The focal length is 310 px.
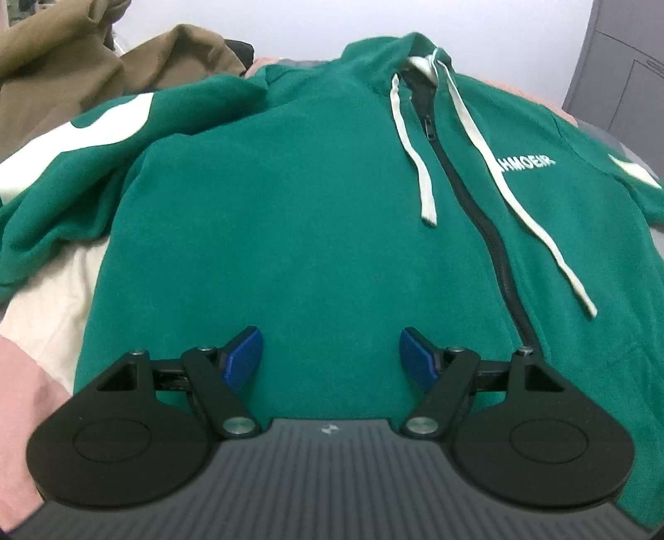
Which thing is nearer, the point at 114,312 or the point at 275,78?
the point at 114,312

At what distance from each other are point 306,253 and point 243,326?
0.197 feet

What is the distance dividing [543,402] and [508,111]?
419 mm

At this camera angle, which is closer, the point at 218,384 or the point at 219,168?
the point at 218,384

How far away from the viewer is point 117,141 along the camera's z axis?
18.1 centimetres

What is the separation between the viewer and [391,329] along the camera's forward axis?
0.547 feet

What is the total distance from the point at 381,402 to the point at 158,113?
0.887ft

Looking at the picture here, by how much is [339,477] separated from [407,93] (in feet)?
1.37

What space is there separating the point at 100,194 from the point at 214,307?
0.513 feet

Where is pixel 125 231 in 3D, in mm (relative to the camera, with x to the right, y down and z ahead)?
(-146, -28, 172)

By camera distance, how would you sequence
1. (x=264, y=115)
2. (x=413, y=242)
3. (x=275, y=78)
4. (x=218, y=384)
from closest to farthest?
(x=218, y=384), (x=413, y=242), (x=264, y=115), (x=275, y=78)

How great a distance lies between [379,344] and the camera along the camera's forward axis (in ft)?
0.53

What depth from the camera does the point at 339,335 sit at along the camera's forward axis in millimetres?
161

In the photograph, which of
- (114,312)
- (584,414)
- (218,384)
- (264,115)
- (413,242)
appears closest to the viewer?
(584,414)

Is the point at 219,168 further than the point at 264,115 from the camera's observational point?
No

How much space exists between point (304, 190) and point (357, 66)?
289 millimetres

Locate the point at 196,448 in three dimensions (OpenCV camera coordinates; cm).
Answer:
(-2.9, 3.6, 5.0)

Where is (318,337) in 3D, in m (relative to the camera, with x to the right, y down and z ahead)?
(-0.010, 0.034, 0.160)

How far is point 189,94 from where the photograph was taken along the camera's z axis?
0.718ft

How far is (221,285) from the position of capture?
6.77 inches

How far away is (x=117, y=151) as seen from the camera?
182 mm

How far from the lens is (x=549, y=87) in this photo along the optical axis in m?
1.04

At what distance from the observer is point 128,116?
0.19m
